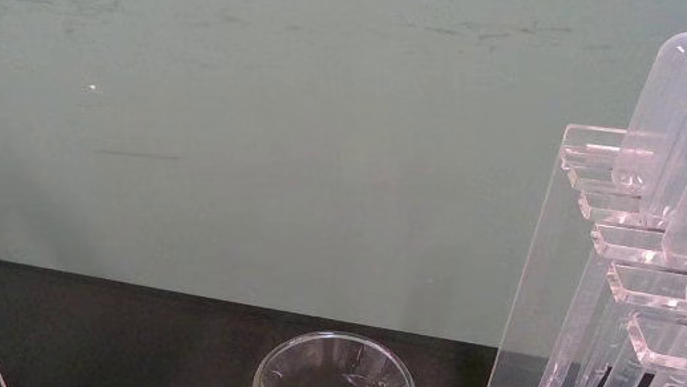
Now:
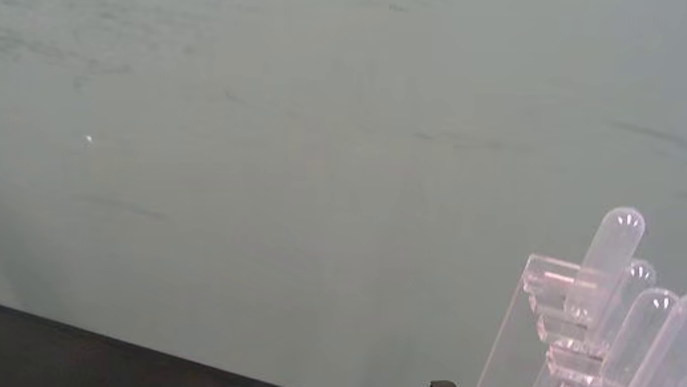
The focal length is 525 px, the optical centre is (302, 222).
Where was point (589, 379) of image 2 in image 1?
[648, 255]
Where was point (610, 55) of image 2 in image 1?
out of view
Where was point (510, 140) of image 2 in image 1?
[544, 20]
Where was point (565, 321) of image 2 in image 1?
[615, 193]
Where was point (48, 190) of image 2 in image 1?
[63, 147]
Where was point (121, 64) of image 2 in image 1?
[110, 0]
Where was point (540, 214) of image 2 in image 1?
[584, 103]
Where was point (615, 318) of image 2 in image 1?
[680, 176]
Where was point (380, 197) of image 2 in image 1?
[403, 107]
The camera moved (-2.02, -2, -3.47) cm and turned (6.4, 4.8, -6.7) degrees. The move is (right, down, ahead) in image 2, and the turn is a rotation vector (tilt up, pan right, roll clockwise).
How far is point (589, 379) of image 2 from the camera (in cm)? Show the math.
Same point in image 1: (648, 255)
Lens distortion: small
Without the rotation = (648, 255) rotated by (-6.4, -4.8, 6.7) degrees = (584, 348)
Disparity in y = 348 - 379 = -31 px
Pixels from centre = 348 - 222 = 126 px
Depth = (focal length · move down - pixels from centre · move ahead) / disparity = (525 · (-2) - 126 · (-3.47)) / (-31) = (-1050 - (-437.22)) / (-31) = -612.78 / (-31) = 19.8 cm
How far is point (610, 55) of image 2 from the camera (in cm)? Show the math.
Same point in image 1: out of view, so can't triangulate
Depth by eye ≈ 50.3 cm
